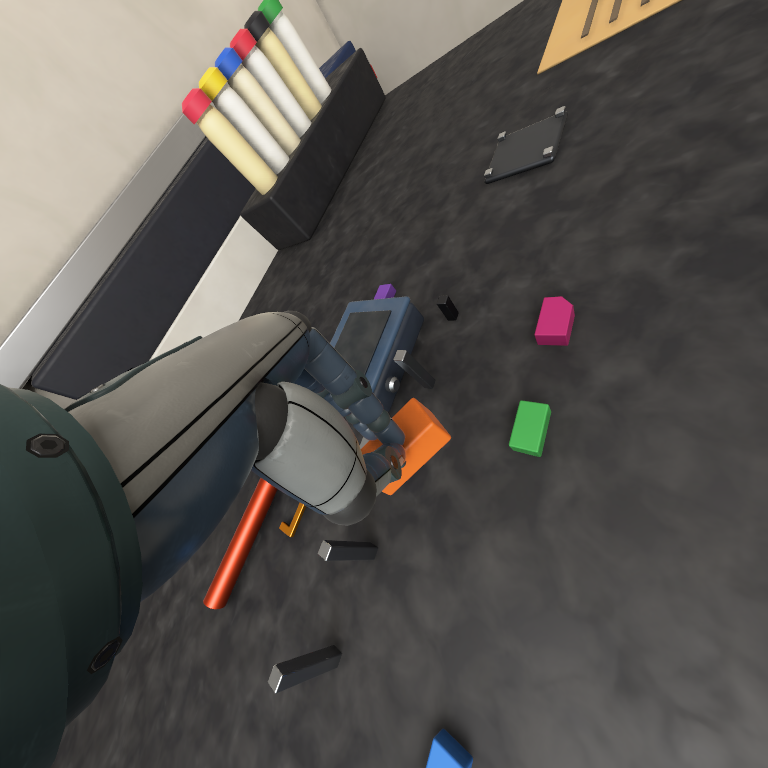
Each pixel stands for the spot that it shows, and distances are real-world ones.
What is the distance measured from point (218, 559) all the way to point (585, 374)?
662 millimetres

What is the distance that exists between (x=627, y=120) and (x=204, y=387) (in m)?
0.69

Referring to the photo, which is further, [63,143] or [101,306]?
[63,143]

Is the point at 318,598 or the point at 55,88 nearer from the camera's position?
the point at 318,598

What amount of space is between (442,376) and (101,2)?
2.28 m

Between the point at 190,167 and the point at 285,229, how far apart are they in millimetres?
791

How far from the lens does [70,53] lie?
1234 millimetres

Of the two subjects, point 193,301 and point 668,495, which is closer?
point 668,495

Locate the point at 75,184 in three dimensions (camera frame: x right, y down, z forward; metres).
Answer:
(-1.352, -0.875, 1.286)

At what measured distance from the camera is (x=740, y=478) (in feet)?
0.77

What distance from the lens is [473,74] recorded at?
0.80 meters

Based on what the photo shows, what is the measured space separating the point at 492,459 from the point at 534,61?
89.0 cm

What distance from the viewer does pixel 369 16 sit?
199.1 centimetres

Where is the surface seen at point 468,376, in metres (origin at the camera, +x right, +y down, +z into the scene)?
(0.118, -0.010, 0.410)

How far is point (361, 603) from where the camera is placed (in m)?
0.36

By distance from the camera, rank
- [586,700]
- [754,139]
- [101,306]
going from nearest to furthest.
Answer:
[586,700]
[754,139]
[101,306]

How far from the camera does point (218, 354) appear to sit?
0.08 m

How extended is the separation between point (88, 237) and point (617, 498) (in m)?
1.94

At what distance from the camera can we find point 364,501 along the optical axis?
103 millimetres

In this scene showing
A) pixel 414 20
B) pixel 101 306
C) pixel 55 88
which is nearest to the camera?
pixel 101 306

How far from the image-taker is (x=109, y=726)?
515mm

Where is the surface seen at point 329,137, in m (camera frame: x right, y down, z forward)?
(-0.175, -0.793, 0.944)

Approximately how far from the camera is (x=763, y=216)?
298 millimetres
